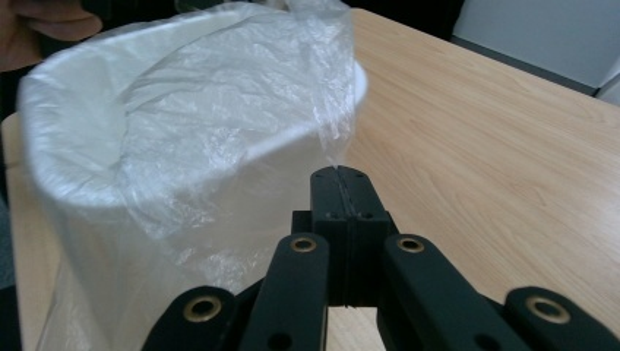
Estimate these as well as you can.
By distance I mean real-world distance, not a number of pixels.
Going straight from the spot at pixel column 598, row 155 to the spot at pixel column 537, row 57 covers sixty-one inches.
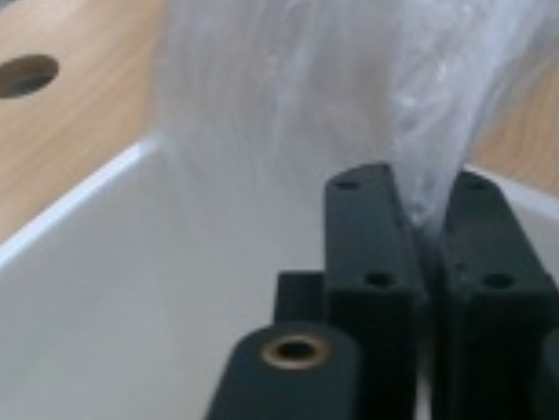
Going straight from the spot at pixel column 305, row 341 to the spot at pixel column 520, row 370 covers one inch.
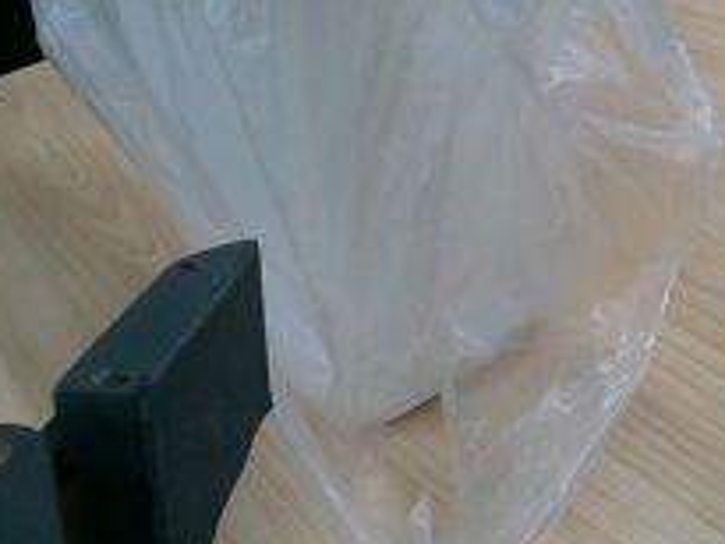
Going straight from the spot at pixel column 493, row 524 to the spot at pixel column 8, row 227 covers eleven inches.
